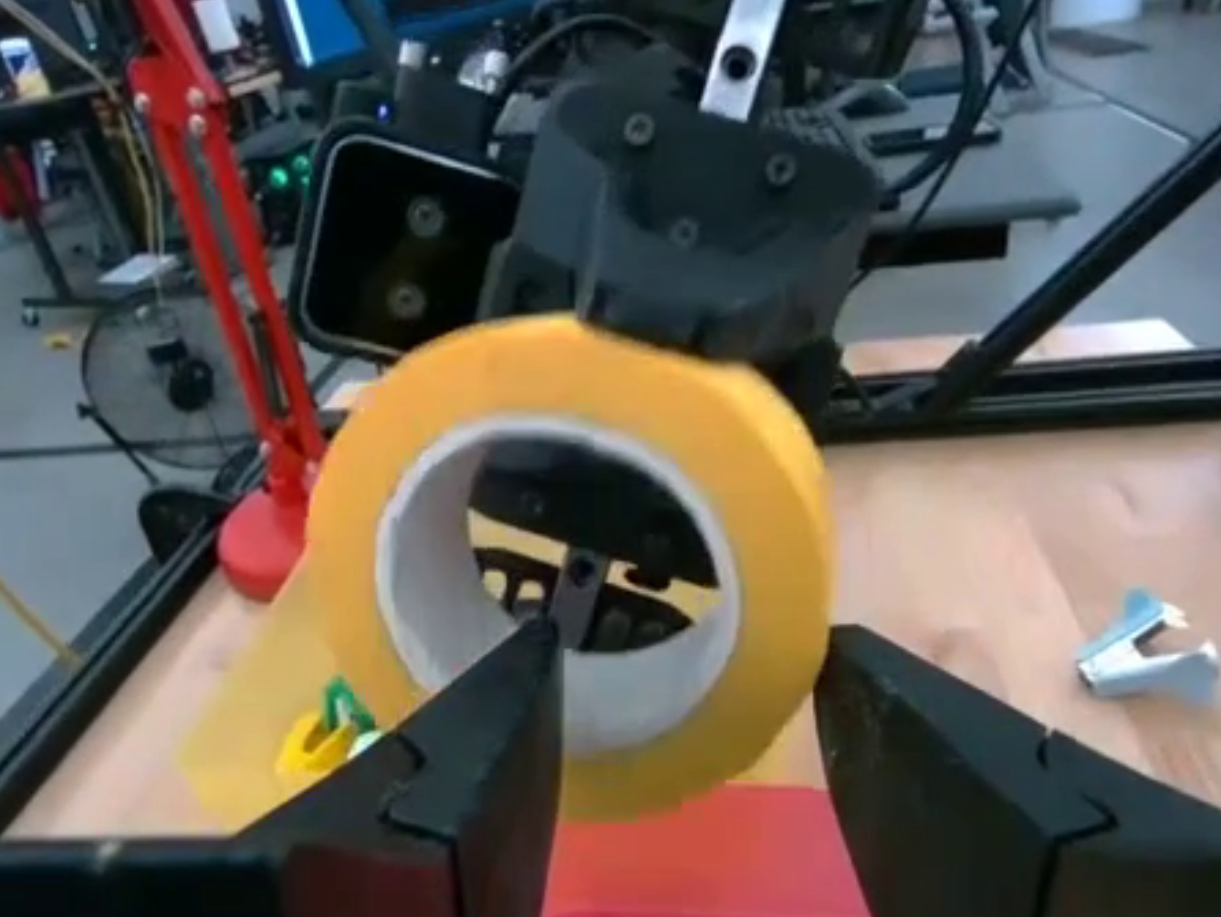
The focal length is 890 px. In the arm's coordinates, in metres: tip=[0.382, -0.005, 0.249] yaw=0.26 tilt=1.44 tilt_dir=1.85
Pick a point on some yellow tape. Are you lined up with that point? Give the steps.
Yellow tape: pixel (683, 704)
Going straight down, the gripper lands at: (683, 648)
Error right in the image ≈ -0.001 m
Error up in the image ≈ -0.007 m
Image right, in the arm's axes = (cos(yaw), sin(yaw)) = (cos(0.26), sin(0.26)) = (0.966, 0.257)
Image up, in the arm's axes = (-sin(yaw), cos(yaw)) = (-0.257, 0.966)
Move = error right · image right + error up · image up = -0.001 · (0.966, 0.257) + (-0.007) · (-0.257, 0.966) = (0.001, -0.007) m
Goal = tip + move = (0.382, -0.005) + (0.001, -0.007) = (0.383, -0.012) m
Length of the move = √(0.001² + (-0.007)²) = 0.007 m
Lined up (within 0.02 m)? 0.007 < 0.02, so yes
